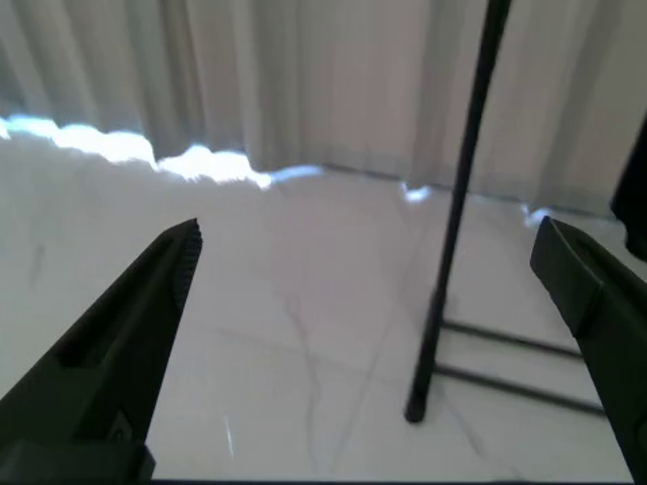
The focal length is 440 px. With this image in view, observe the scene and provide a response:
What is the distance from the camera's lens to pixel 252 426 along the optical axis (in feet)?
2.774

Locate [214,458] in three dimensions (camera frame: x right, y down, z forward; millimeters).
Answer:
(-195, 392, 791)

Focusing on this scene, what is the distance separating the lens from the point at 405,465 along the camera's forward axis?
2.589 ft

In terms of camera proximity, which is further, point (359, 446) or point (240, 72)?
point (240, 72)

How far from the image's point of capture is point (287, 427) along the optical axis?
2.771 ft

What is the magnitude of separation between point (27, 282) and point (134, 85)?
26.91 inches

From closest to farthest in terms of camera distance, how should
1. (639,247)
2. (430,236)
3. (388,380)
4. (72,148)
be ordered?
(639,247)
(388,380)
(430,236)
(72,148)

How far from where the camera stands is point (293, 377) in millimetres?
939

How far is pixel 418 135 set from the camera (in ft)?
4.762

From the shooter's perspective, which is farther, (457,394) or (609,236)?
(609,236)

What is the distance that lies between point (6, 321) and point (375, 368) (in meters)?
0.879

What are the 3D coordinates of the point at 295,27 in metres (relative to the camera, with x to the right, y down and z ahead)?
(-0.083, -0.655, 1.336)

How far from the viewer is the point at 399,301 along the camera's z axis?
113.1 cm

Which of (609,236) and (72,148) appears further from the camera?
(72,148)

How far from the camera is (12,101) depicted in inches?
69.73

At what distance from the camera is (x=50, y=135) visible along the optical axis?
5.799ft

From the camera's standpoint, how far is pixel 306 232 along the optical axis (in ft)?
4.446

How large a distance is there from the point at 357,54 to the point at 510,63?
1.492ft

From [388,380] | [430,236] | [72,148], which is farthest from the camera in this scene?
[72,148]

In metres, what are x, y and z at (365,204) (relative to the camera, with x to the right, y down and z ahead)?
(0.143, -0.127, 1.464)

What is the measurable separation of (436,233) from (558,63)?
598 millimetres

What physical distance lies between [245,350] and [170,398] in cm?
18.4

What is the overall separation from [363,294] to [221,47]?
88.2cm
